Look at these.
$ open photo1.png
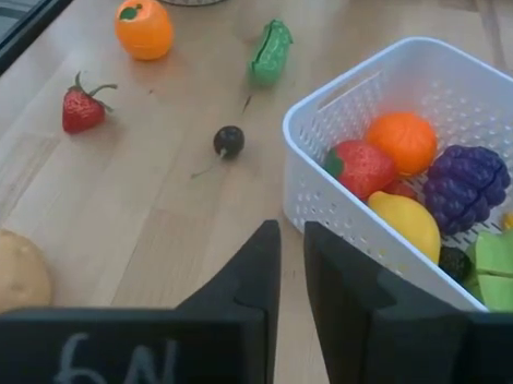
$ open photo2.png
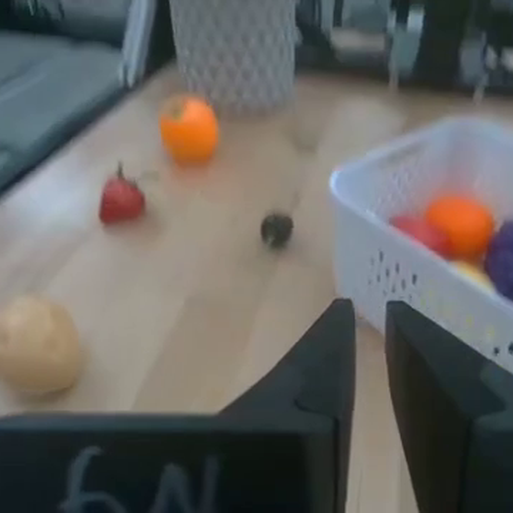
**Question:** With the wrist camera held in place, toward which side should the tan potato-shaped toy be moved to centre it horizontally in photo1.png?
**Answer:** right

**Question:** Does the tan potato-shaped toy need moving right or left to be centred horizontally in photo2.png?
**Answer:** right

